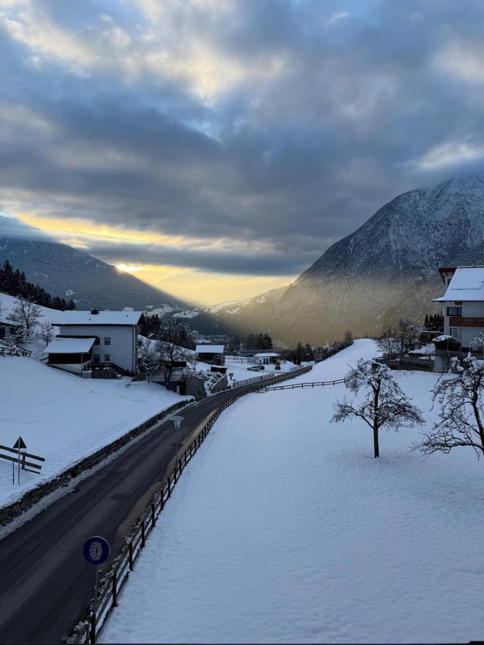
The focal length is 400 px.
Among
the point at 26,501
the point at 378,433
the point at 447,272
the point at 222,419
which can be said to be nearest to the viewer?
the point at 26,501

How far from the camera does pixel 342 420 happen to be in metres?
40.6

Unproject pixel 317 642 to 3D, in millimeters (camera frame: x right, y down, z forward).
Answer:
(2085, 8823, 10914)

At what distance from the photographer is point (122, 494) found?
23.1 meters

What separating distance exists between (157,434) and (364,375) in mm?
21488

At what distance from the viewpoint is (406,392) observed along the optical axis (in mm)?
49000

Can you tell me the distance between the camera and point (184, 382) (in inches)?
2596

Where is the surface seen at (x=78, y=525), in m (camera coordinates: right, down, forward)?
(-7.69, 9.55, 18.66)

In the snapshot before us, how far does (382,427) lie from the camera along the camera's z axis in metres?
37.9

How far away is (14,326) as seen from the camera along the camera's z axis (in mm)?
78438

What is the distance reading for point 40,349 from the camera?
7238 centimetres

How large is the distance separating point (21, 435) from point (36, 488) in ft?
33.7

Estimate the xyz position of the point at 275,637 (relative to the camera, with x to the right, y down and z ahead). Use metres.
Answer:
(0.94, 8.90, 11.20)

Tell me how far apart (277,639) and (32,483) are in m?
16.3

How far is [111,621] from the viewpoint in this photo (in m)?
12.0

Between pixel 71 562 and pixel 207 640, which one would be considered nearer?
pixel 207 640

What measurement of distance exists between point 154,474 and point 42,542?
35.1ft

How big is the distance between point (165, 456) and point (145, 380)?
3367cm

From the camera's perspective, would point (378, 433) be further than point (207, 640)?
Yes

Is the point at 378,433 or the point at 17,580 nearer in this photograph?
the point at 17,580

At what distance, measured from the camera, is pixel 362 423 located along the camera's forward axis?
4034 cm

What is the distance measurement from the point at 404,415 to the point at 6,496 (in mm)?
24786

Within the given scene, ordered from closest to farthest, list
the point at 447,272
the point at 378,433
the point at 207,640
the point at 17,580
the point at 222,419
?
the point at 207,640 → the point at 17,580 → the point at 378,433 → the point at 222,419 → the point at 447,272
